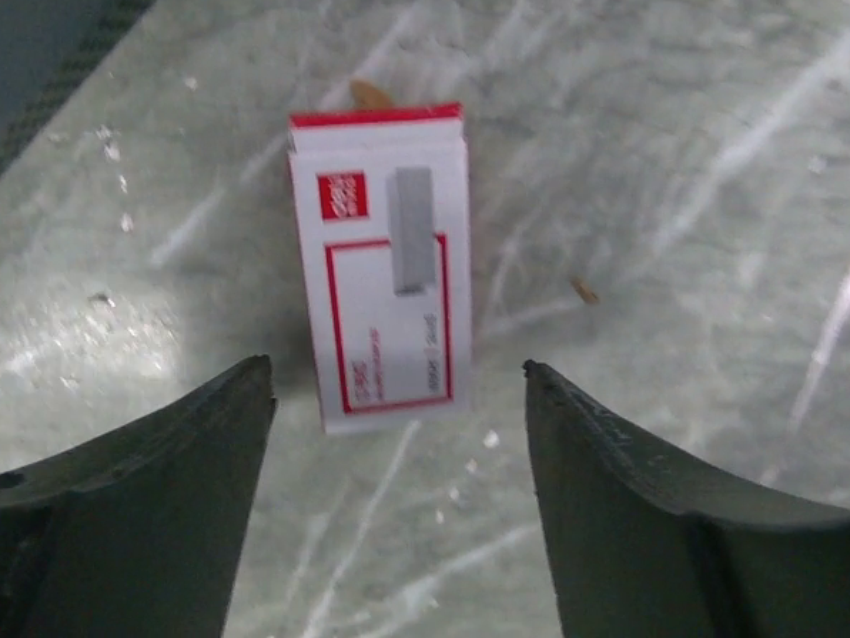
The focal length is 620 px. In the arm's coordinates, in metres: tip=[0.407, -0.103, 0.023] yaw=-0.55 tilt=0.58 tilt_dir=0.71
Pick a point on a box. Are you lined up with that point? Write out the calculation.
Box: pixel (380, 167)
Going straight down, the gripper lands at: (396, 371)
Gap right in the image ≈ -0.004 m
Gap up in the image ≈ 0.049 m
Image right, in the arm's axes = (cos(yaw), sin(yaw)) = (cos(-0.55), sin(-0.55)) = (0.853, -0.523)
Image up, in the arm's axes = (-sin(yaw), cos(yaw)) = (0.523, 0.853)
Move = gap right * image right + gap up * image up = -0.004 * (0.853, -0.523) + 0.049 * (0.523, 0.853) = (0.022, 0.044) m
Goal = tip + move = (0.407, -0.103) + (0.022, 0.044) = (0.429, -0.059) m
Length of the move = sqrt(0.022^2 + 0.044^2) = 0.049 m
Lined up (within 0.02 m)? 0.049 >= 0.02, so no
